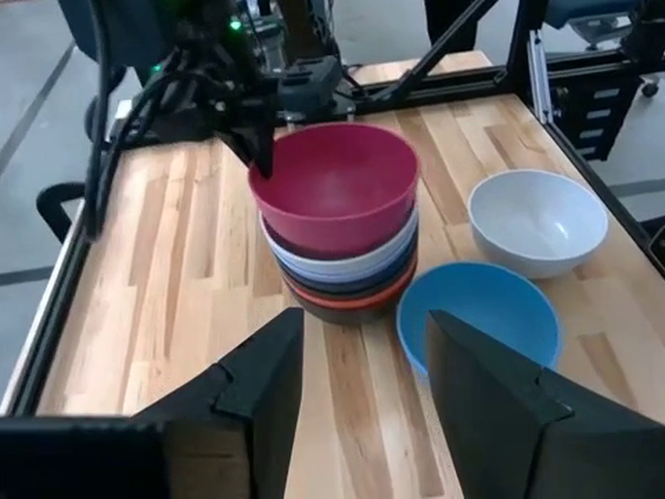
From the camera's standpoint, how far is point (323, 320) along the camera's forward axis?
0.485 m

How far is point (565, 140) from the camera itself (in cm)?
72.5

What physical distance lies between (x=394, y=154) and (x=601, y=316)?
303 millimetres

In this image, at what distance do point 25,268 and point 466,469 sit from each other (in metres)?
2.240

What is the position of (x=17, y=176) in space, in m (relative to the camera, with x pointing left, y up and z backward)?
(1.688, 0.390, -2.381)

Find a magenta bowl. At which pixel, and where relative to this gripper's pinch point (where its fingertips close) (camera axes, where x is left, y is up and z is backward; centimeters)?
(335, 187), offset (0.6, 8.3, -35.1)

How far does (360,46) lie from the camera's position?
2877 mm

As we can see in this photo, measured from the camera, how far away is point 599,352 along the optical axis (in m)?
0.473

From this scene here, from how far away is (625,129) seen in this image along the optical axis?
87.16 inches

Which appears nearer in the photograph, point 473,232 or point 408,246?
point 408,246

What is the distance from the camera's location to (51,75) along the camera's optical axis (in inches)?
126.84

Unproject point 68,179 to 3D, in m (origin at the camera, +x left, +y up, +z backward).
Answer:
(1.370, 0.363, -2.315)

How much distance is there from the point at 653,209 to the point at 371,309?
1.880 m

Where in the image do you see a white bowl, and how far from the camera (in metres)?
(536, 221), 0.572 metres

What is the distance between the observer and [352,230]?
14.50 inches

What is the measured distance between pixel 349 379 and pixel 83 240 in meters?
0.447

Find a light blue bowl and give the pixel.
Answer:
[478, 319]

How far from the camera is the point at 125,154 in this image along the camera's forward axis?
2.675 feet

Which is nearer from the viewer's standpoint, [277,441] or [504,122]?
[277,441]

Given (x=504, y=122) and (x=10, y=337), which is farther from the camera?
(x=10, y=337)
